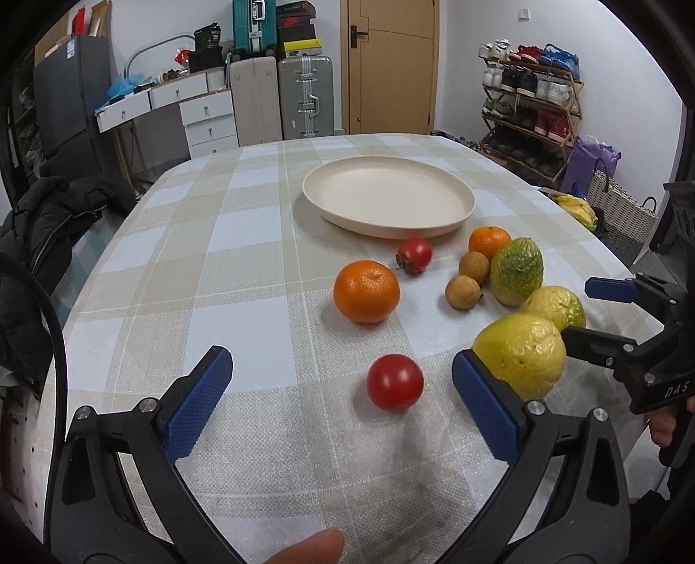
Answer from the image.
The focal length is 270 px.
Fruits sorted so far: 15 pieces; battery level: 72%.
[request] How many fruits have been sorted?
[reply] 15 pieces.
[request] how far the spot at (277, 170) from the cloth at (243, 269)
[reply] about 28.5 cm
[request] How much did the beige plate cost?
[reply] Can't tell from the photo.
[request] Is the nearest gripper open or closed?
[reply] The nearest gripper is open.
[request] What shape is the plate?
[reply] Round.
